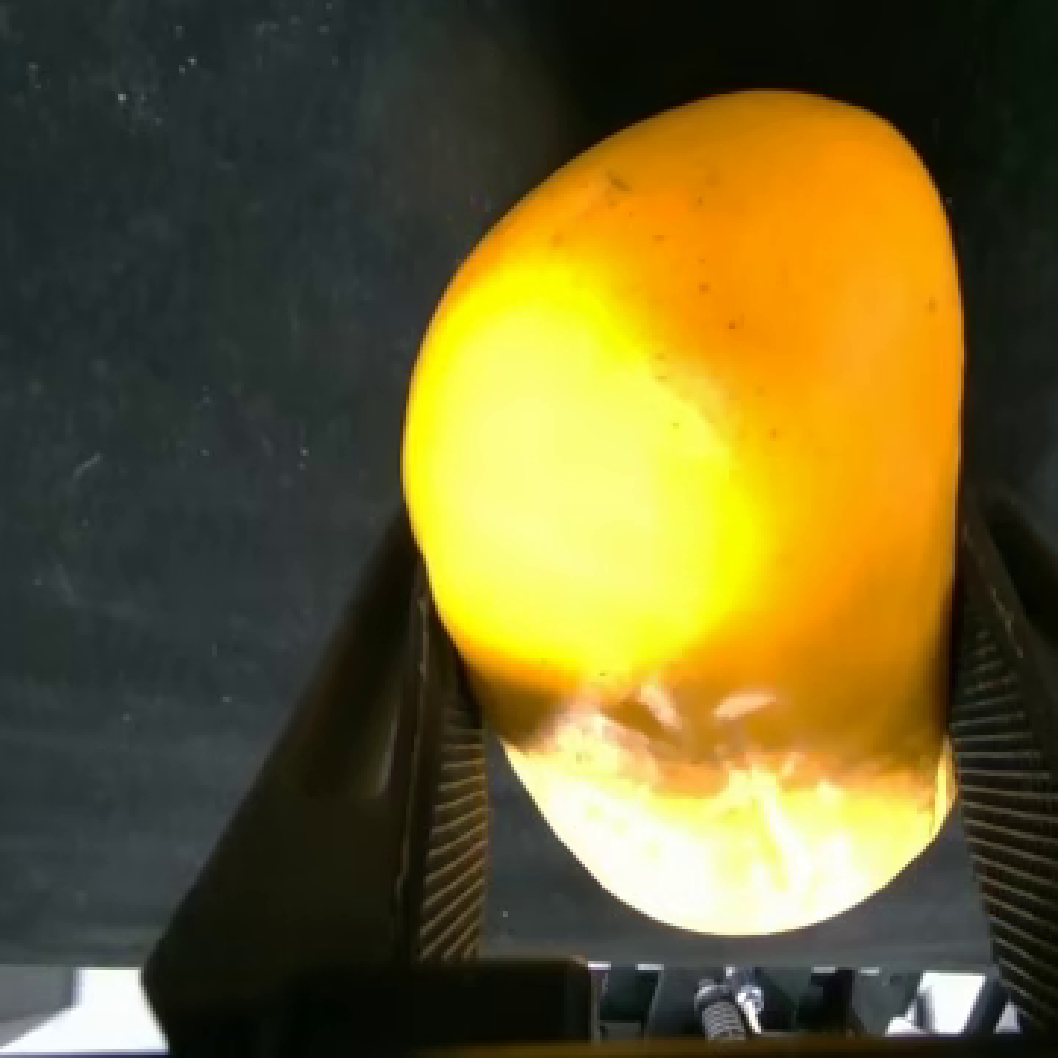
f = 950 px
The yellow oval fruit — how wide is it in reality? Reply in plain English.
Looks like 4.9 centimeters.
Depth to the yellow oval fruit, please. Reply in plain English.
It's 7.1 centimeters away.
